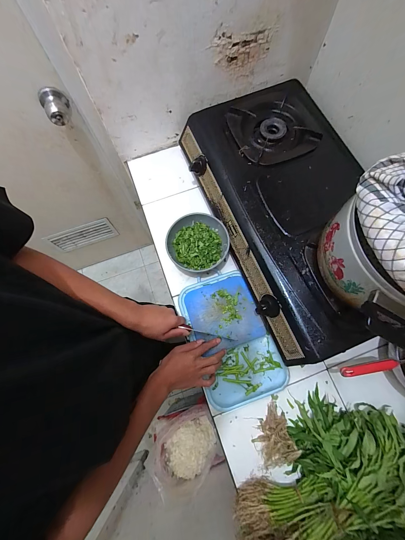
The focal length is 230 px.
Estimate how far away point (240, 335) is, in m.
0.557
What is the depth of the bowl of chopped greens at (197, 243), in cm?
61.7
